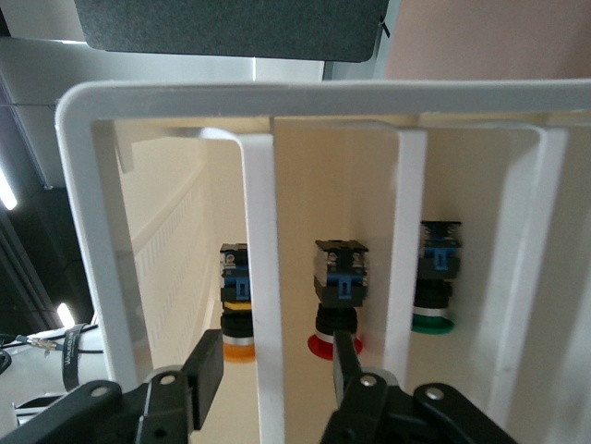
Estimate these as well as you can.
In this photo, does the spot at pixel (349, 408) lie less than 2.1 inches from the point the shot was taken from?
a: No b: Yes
a: No
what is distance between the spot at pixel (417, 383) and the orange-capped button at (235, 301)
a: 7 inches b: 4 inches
a: 7 inches
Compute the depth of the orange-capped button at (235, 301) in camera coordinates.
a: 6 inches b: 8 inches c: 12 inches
b: 8 inches
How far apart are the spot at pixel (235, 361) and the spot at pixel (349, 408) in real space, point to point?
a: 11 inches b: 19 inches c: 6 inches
c: 6 inches
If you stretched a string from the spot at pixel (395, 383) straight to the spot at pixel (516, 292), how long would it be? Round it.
4 inches
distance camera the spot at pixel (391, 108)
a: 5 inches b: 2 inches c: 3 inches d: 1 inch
a: 5 inches
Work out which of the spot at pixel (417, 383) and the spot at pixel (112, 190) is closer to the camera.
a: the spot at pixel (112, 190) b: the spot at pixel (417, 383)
a: the spot at pixel (112, 190)
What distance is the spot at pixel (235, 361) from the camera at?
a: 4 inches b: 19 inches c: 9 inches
c: 9 inches
